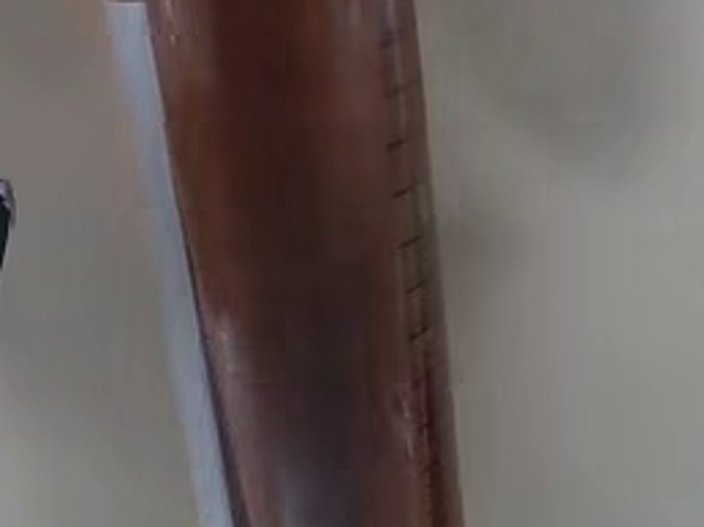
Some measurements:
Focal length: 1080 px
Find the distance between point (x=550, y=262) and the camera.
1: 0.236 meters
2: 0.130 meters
2: 0.130 meters
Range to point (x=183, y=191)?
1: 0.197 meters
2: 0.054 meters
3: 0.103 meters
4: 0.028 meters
3: 0.103 meters
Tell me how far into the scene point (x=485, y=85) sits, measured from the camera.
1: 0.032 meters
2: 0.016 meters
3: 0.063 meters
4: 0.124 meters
4: 0.124 meters
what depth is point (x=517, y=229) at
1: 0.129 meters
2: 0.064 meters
1: 0.129 meters
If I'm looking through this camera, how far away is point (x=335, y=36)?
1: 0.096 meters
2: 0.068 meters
1: 0.096 meters
